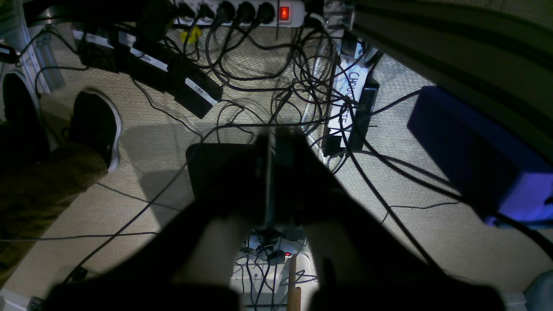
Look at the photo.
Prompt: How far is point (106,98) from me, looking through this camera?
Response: About 58.4 cm

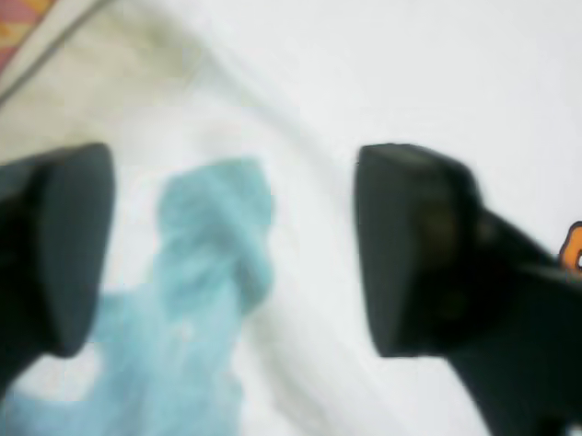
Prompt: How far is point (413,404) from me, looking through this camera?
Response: About 20.8 cm

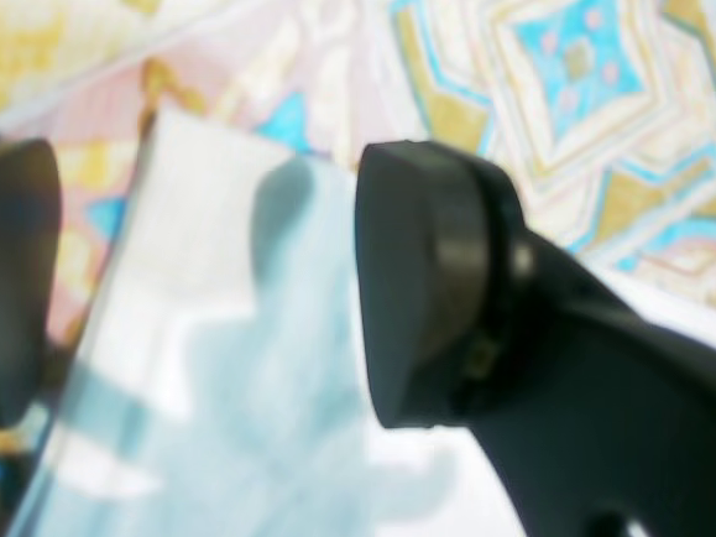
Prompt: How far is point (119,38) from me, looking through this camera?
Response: About 11.3 cm

